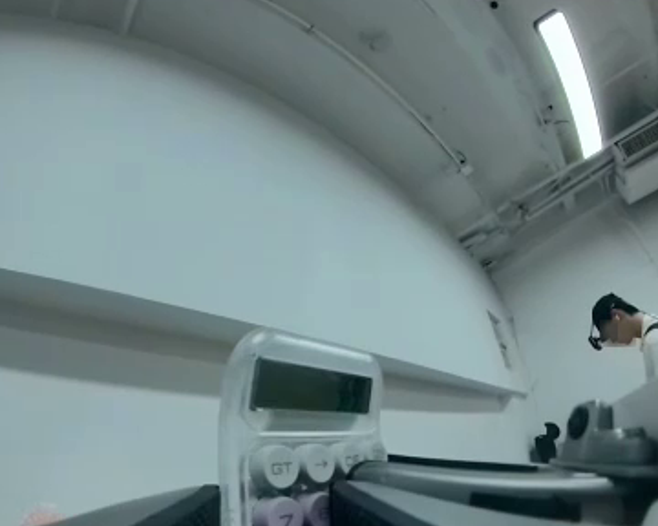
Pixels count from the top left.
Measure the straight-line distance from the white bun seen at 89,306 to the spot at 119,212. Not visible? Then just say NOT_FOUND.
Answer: NOT_FOUND
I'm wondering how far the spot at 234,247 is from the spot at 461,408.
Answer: 156.4 cm
